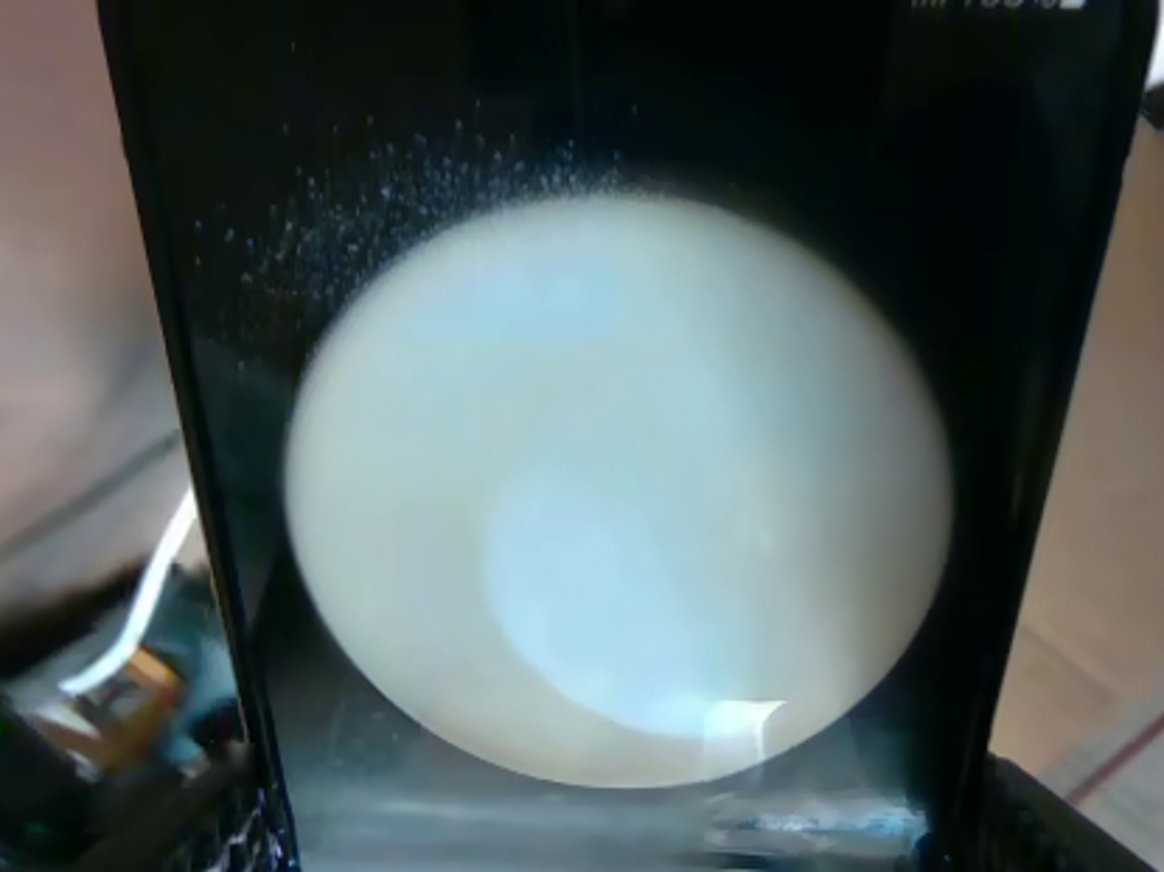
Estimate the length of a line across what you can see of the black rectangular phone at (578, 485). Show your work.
Real size: about 7.3 cm
Edge pixels: (197, 485), (1044, 485)
Apparent size = 1044 - 197 = 847 px
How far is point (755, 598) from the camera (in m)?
0.08
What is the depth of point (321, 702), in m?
0.09
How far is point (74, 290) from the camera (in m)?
0.35
